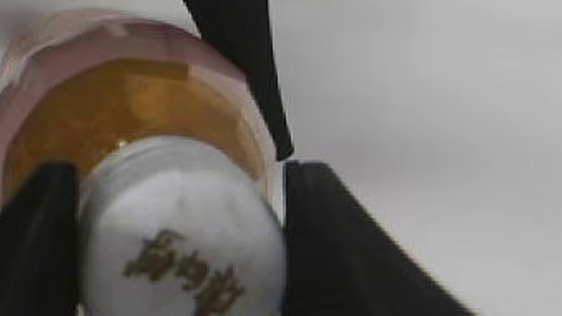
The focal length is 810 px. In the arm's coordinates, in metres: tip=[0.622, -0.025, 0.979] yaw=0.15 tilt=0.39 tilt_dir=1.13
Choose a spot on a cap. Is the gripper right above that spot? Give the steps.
Cap: pixel (187, 265)
Spot straight below the gripper: (184, 230)
Gap right in the image ≈ -0.003 m
Gap up in the image ≈ 0.000 m
Image right, in the arm's axes = (cos(yaw), sin(yaw)) = (cos(0.15), sin(0.15)) = (0.989, 0.149)
Image up, in the arm's axes = (-sin(yaw), cos(yaw)) = (-0.149, 0.989)
Move = gap right × image right + gap up × image up = -0.003 × (0.989, 0.149) + 0.000 × (-0.149, 0.989) = (-0.003, 0.000) m
New position = tip + move = (0.622, -0.025) + (-0.003, 0.000) = (0.619, -0.025) m
Length of the move = √((-0.003)² + 0.000²) = 0.003 m
Lined up (within 0.02 m)? 0.003 < 0.02, so yes
